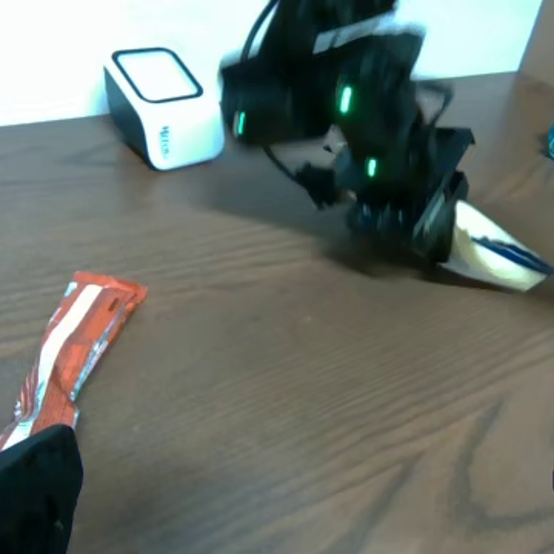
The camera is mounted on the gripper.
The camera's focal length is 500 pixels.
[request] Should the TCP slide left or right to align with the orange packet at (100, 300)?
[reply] left
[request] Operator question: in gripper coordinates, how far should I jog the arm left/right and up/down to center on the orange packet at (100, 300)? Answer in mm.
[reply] 152 to the left, 99 down
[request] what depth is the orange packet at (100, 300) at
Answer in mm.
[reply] 356
